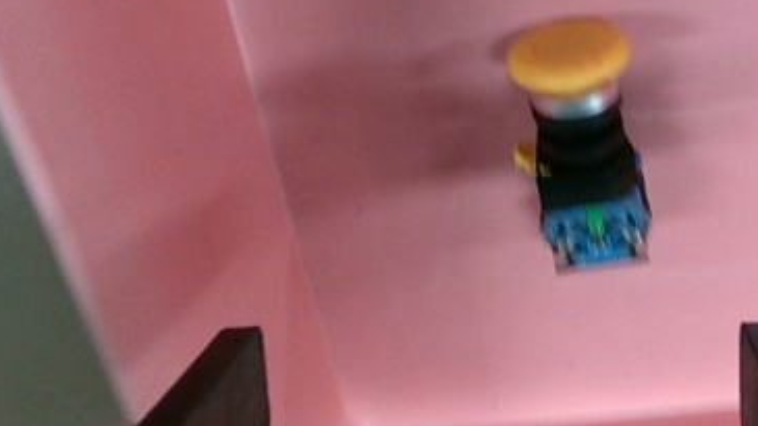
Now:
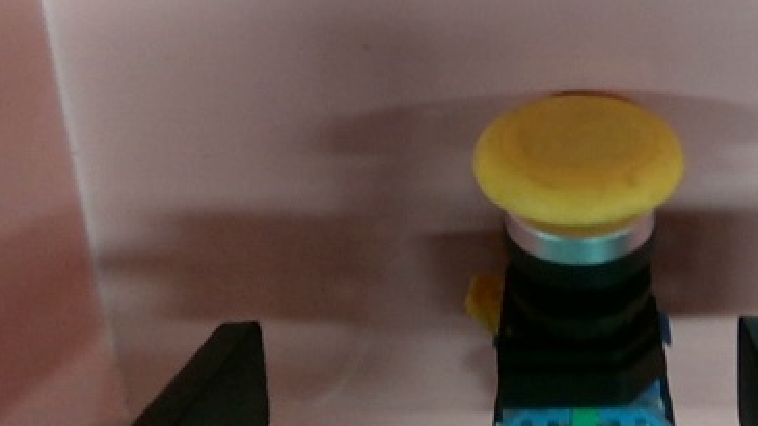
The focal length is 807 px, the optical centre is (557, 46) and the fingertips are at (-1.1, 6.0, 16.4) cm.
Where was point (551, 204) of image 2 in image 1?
[555, 81]
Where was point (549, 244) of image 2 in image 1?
[557, 108]
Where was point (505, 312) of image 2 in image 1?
[533, 150]
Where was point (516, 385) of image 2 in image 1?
[551, 200]
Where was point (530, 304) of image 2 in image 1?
[552, 148]
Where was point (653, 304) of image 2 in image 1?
[626, 139]
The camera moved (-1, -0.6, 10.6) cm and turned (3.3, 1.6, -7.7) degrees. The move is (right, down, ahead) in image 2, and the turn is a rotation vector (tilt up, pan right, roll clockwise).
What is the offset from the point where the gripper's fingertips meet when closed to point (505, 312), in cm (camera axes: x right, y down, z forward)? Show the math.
Match in image 1: (533, 150)
Lens distortion: small
Without the rotation = (533, 150) rotated by (-3.3, -1.6, 7.7) degrees = (493, 192)
Disparity in y = 192 - 312 = -120 px
Pixels from centre = 192 - 46 = 146 px
Depth = (focal length * move down - pixels from centre * move ahead) / disparity = (807 * (-0.6) - 146 * 10.6) / (-120) = (-484.2 - 1547.6) / (-120) = -2031.8 / (-120) = 16.9 cm
Right of the camera = (x - centre x) * depth / focal length = (505 - 557) * 16.9 / 807 = -1.1 cm
Down from the camera = (y - centre y) * depth / focal length = (312 - 46) * 16.9 / 807 = 5.6 cm
Offset = (right, down, depth) - fingertips = (-1.1, 5.6, 16.9) - (-1.1, 6.0, 16.4) = (0.0, -0.4, 0.5) cm
Between the fingers? maybe
